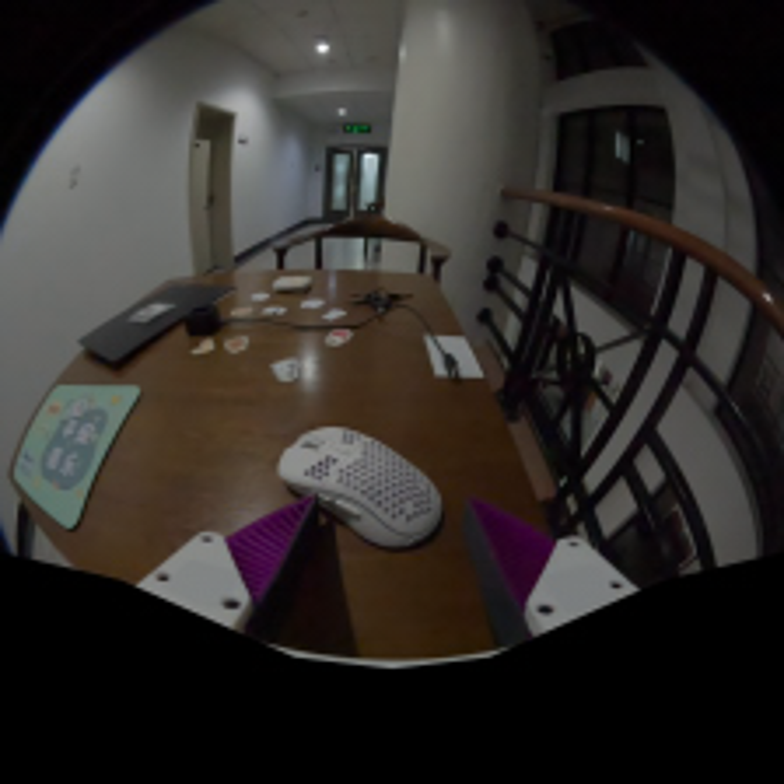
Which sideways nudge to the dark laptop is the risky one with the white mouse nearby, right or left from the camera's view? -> Right.
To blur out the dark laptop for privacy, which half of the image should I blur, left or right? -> Left.
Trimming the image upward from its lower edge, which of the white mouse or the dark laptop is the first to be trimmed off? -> The white mouse.
